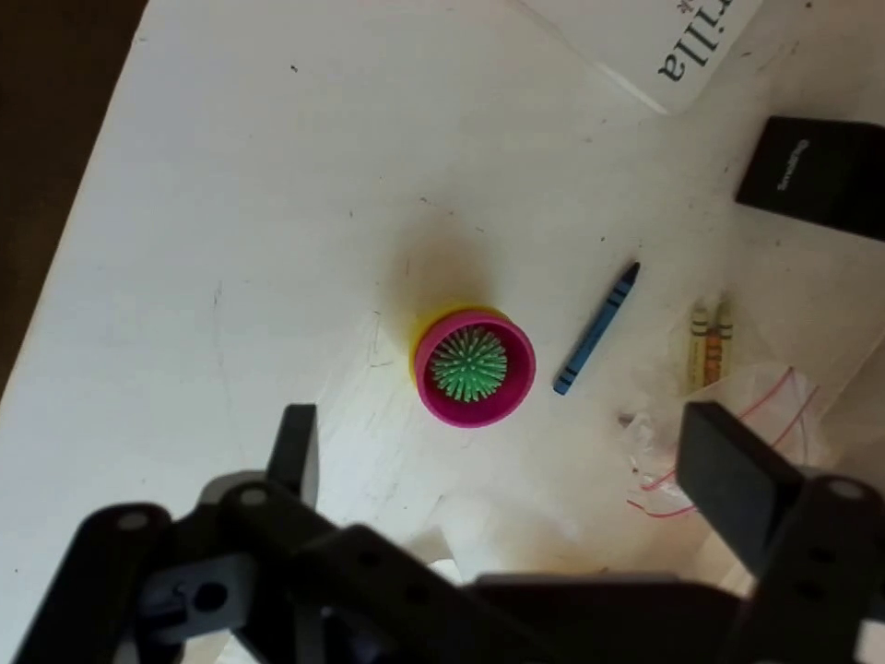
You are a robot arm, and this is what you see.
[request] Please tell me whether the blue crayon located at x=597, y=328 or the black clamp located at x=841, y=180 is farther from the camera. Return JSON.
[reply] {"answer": "blue crayon"}
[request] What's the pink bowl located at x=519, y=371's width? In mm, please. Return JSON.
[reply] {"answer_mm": 61}
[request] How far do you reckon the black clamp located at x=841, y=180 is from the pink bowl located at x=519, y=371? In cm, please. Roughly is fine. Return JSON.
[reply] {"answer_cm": 17}
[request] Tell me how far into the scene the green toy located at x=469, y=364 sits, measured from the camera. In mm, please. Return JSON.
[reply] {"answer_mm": 334}
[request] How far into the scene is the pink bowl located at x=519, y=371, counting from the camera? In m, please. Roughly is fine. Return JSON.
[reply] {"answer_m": 0.34}
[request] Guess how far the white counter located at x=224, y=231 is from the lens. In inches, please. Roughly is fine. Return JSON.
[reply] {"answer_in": 13}
